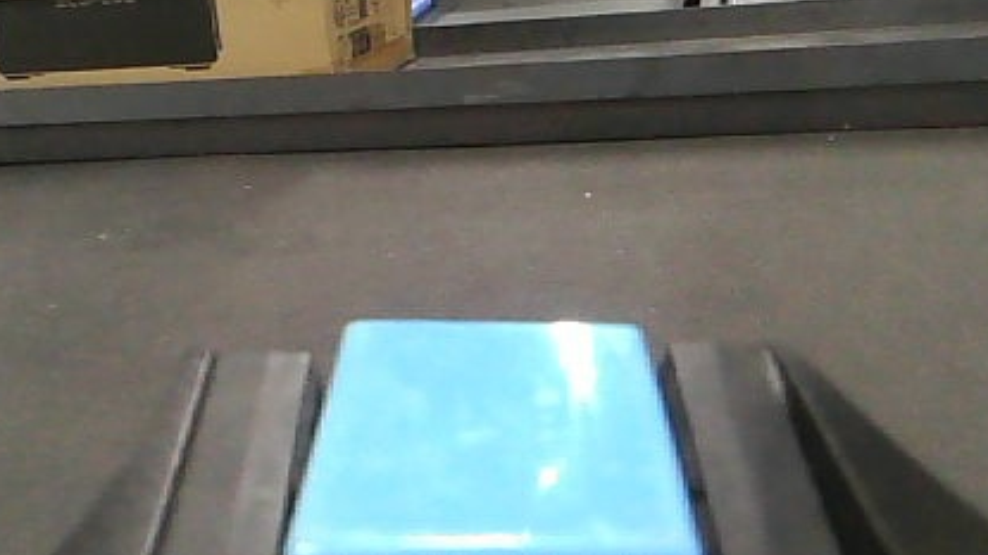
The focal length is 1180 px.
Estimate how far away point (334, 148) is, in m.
1.081
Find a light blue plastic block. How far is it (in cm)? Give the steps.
Position in the image: (489, 487)
Opposite edges: (291, 521), (701, 521)
Size in the image = 701 − 291 = 410 px
Physical size ≈ 2.9 cm
Distance from the camera = focal length × physical size ÷ size in the image = 1180 × 2.9 ÷ 410 = 8.3 cm
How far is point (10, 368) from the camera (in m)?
0.777
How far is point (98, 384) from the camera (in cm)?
74.3
